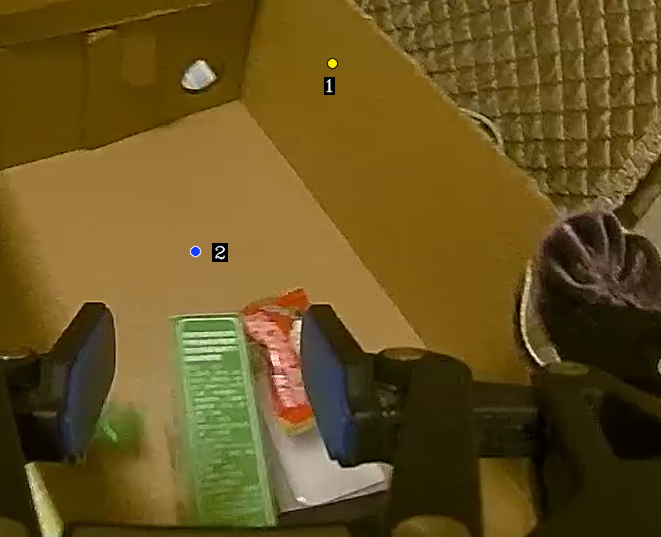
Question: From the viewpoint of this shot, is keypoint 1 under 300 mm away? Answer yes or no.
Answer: No

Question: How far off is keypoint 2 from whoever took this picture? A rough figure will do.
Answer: Roughly 408 mm

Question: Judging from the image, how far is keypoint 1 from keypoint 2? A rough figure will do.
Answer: Roughly 125 mm

